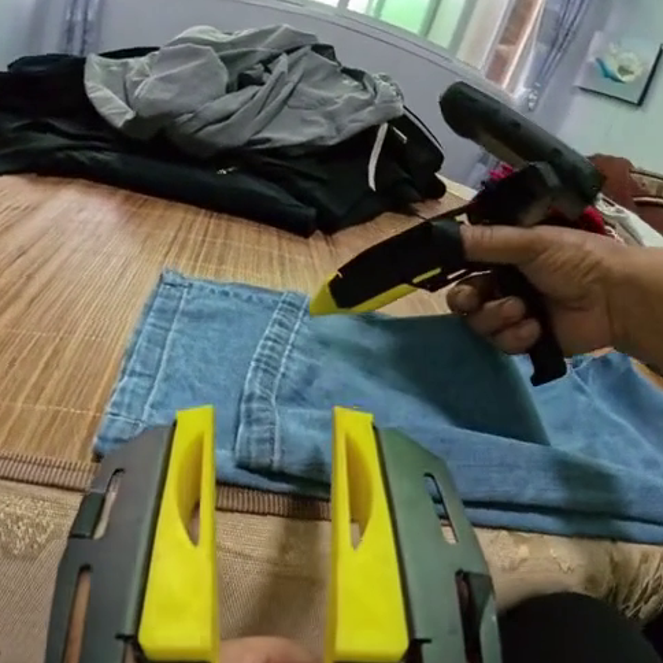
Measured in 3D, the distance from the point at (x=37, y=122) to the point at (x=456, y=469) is 104 cm.
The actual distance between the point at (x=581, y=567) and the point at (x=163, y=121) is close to 89 cm.
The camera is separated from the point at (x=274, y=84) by 77 cm.
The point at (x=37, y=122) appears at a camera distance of 67 cm.
